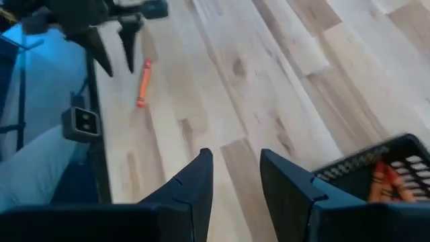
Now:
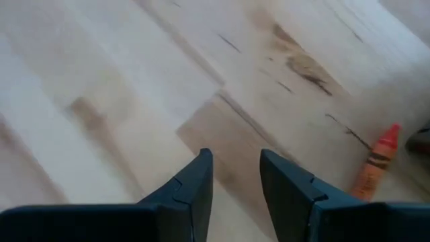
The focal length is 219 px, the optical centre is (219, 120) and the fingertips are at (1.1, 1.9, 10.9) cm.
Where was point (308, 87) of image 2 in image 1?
[283, 149]
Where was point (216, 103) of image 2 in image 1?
[242, 142]
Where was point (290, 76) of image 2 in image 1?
[277, 142]
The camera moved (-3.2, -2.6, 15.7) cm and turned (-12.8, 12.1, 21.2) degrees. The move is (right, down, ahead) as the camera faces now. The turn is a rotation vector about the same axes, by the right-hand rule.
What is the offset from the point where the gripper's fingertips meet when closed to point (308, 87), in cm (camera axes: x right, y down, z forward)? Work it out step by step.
In image 1: (283, 149)
Lens distortion: small
With the camera's turn undone = (283, 149) rotated by (12.8, -12.1, -21.2) degrees = (233, 85)
Disparity in x = 233 - 308 = -75 px
Pixels from centre = 233 - 219 = 14 px
Depth = (focal length * move right - pixels from centre * move ahead) / disparity = (219 * (-3.2) - 14 * 15.7) / (-75) = (-700.8 - 219.8) / (-75) = -920.6 / (-75) = 12.3 cm
Right of the camera = (x - centre x) * depth / focal length = (308 - 219) * 12.3 / 219 = 5.0 cm
Down from the camera = (y - centre y) * depth / focal length = (87 - 120) * 12.3 / 219 = -1.9 cm
Offset = (right, down, depth) - fingertips = (5.0, -1.9, 12.3) - (1.1, 1.9, 10.9) = (3.9, -3.8, 1.4) cm
Would the fingertips close on that exact spot? no
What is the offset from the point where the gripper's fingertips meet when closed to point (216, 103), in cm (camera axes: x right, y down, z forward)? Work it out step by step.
In image 1: (242, 142)
Lens distortion: small
With the camera's turn undone = (242, 142) rotated by (12.8, -12.1, -21.2) degrees = (194, 92)
Disparity in x = 194 - 216 = -22 px
Pixels from centre = 194 - 219 = -25 px
Depth = (focal length * move right - pixels from centre * move ahead) / disparity = (219 * (-3.2) - (-25) * 15.7) / (-22) = (-700.8 - (-392.5)) / (-22) = -308.3 / (-22) = 14.0 cm
Right of the camera = (x - centre x) * depth / focal length = (216 - 219) * 14.0 / 219 = -0.2 cm
Down from the camera = (y - centre y) * depth / focal length = (103 - 120) * 14.0 / 219 = -1.1 cm
Offset = (right, down, depth) - fingertips = (-0.2, -1.1, 14.0) - (1.1, 1.9, 10.9) = (-1.3, -3.0, 3.1) cm
Would the fingertips close on that exact spot? no
